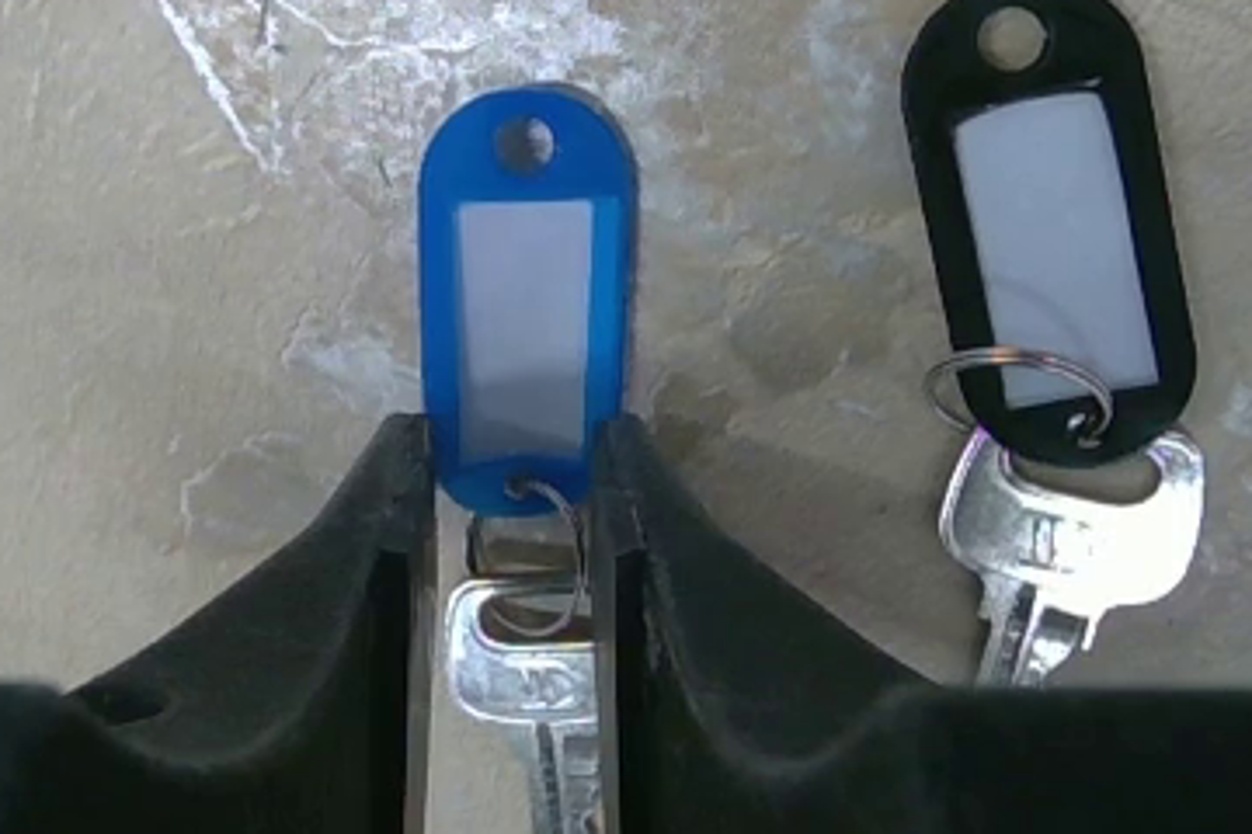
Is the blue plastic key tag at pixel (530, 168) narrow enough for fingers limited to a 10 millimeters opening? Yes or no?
No

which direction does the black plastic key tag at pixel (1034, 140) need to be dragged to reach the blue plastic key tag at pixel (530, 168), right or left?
Left

